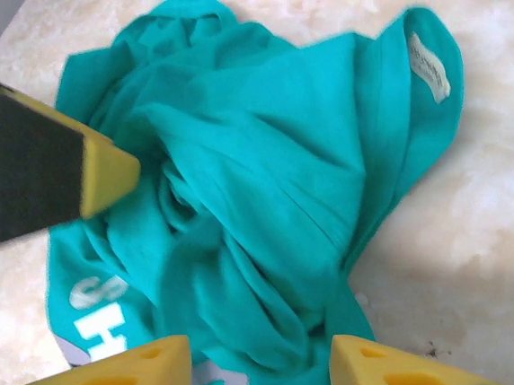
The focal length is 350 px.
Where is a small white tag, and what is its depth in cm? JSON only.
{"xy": [427, 66], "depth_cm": 19.7}
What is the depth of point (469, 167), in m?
0.19
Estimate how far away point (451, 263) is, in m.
0.18
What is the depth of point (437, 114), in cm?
19.3
